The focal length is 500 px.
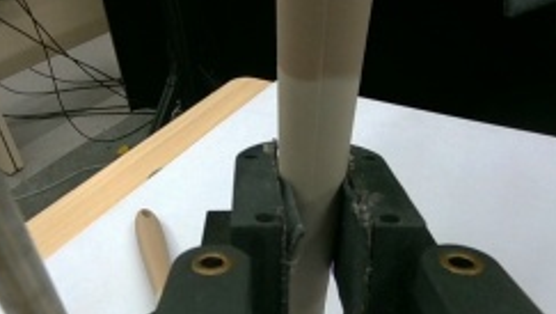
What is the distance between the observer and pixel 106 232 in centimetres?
45.9

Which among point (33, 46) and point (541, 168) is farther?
point (33, 46)

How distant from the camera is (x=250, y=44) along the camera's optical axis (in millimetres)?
1489

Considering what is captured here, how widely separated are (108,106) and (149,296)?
71.41 inches

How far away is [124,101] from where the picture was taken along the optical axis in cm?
210.0

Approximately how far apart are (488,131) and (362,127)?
13.6cm

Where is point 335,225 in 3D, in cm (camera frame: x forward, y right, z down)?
(9.4, 1.1, 1.3)

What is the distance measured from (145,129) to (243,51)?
59.9 cm

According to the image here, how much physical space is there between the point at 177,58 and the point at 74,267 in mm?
1226

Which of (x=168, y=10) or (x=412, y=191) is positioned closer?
(x=412, y=191)

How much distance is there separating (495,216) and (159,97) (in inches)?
56.98

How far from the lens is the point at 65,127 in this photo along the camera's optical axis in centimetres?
196.6

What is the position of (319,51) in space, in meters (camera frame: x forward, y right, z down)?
(0.067, 0.005, -0.014)

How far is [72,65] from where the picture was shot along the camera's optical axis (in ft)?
7.53

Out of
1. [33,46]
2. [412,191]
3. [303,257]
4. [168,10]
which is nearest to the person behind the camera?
[303,257]

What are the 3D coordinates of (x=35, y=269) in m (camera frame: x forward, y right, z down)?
(0.162, -0.080, 0.037)

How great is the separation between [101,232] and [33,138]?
166.8 centimetres

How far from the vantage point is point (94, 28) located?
1.84m

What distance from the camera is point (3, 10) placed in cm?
154.6

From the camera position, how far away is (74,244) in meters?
0.45

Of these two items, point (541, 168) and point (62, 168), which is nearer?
point (541, 168)

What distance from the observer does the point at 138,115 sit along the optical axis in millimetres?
1995

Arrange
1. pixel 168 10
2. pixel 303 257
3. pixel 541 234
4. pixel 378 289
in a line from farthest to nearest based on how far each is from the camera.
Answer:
pixel 168 10 → pixel 541 234 → pixel 303 257 → pixel 378 289
